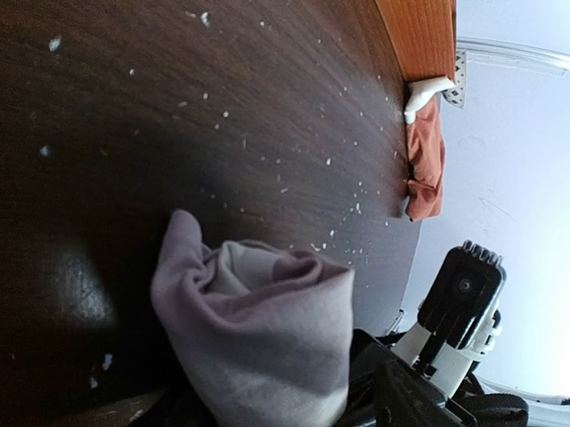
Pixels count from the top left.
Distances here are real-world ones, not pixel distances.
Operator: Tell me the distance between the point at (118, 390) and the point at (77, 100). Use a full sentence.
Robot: As the crow flies, the point at (118, 390) to the point at (77, 100) is 72 mm.
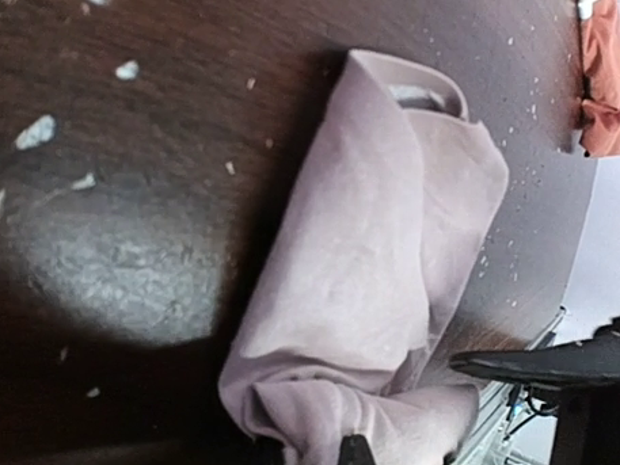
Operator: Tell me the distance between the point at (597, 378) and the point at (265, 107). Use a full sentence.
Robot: As the crow flies, the point at (597, 378) to the point at (265, 107) is 130 mm.
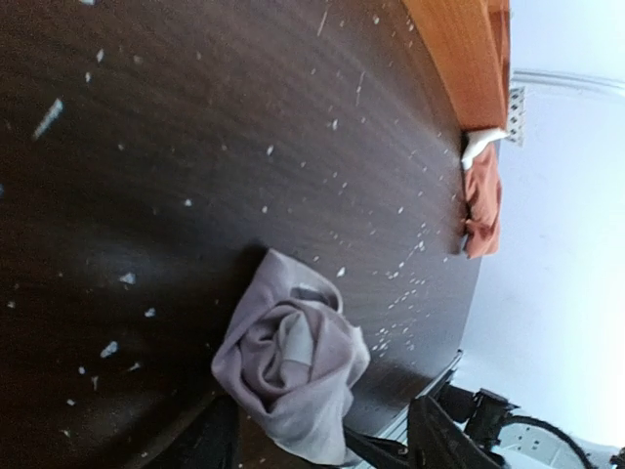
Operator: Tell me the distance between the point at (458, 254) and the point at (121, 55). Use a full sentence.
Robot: As the crow flies, the point at (458, 254) to the point at (121, 55) is 414 mm.
